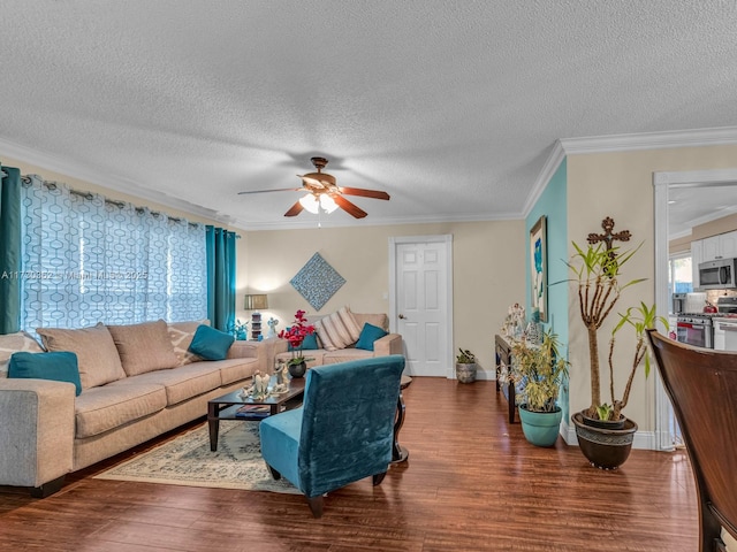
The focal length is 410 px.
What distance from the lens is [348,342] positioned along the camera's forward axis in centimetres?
590

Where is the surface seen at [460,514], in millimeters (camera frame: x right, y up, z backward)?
(502, -1310, -2248)

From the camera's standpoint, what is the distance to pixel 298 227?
21.9ft

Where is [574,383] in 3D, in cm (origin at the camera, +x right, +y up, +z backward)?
(163, -85, -325)

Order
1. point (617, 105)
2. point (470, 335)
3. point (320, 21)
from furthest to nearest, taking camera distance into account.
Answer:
point (470, 335) → point (617, 105) → point (320, 21)

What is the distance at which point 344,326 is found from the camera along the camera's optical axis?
598 centimetres

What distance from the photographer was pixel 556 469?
9.25 feet

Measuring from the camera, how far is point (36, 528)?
7.08 feet

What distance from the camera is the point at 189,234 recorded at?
5.39 metres

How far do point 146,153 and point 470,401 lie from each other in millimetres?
4104

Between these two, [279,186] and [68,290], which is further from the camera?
[279,186]

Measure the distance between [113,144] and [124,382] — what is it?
1.98 metres

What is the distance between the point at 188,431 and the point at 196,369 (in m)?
0.59

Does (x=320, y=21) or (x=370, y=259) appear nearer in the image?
(x=320, y=21)

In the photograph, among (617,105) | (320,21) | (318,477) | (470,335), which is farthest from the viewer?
(470,335)

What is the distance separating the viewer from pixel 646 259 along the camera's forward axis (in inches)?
125

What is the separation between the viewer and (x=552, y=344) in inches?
131

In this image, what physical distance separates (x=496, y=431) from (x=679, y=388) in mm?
2886

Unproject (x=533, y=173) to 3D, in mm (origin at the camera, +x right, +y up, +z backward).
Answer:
(1637, 1021, -4062)

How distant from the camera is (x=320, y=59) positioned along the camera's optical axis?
212cm

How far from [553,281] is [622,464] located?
1.58 m

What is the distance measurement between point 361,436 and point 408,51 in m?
2.09
